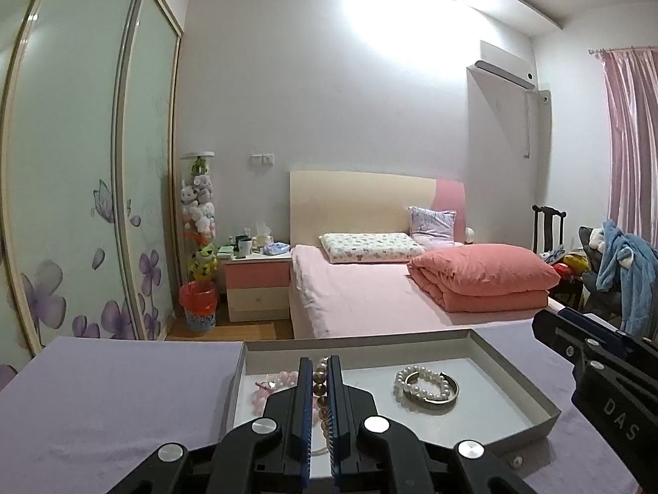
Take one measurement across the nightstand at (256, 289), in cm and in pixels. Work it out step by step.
True span ≈ 46.8 cm
Edge pixels: (255, 253), (258, 320)
Span in pixels = √((258 - 255)² + (320 - 253)²) = 67 px
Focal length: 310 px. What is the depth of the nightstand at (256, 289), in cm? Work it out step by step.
Distance = focal length × true span / span in pixels = 310 × 46.8 / 67 = 216.5 cm
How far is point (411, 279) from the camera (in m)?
1.664
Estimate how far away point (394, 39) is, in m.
1.848
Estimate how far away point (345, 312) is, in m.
1.266
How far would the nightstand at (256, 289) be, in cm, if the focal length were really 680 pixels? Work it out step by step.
Distance = focal length × true span / span in pixels = 680 × 46.8 / 67 = 475.0 cm
